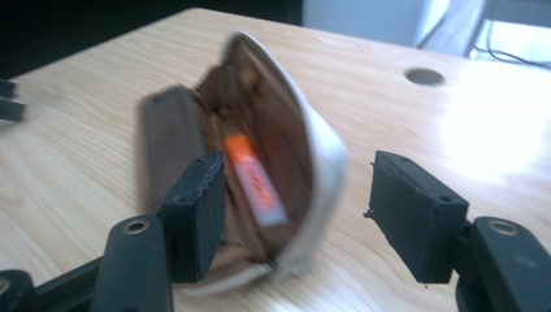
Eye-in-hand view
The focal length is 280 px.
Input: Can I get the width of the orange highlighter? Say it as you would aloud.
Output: Twenty-three millimetres
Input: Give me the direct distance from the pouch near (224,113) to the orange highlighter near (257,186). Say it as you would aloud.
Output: One hundred twenty-five millimetres
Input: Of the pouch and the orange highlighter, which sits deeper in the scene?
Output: The pouch
